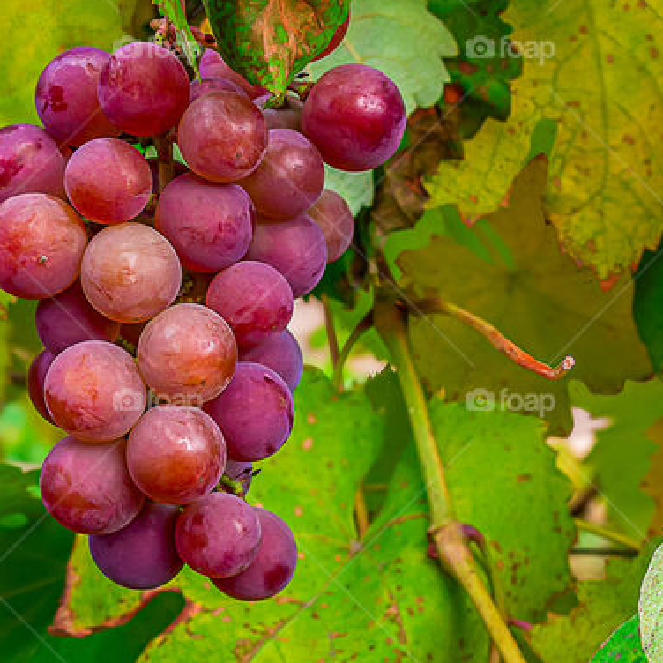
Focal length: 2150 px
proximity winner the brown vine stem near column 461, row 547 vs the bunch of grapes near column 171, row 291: bunch of grapes
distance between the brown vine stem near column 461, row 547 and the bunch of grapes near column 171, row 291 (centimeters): 11.2
